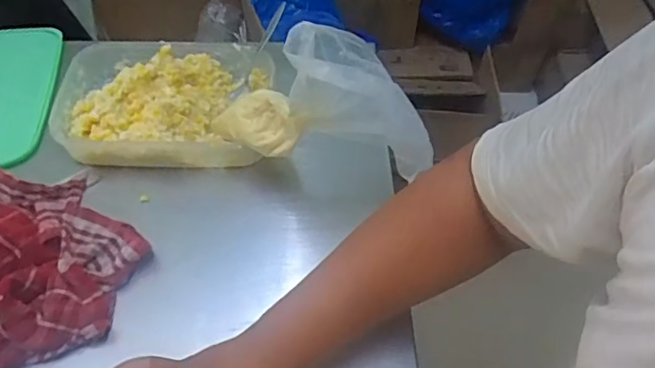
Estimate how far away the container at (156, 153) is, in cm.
66.4
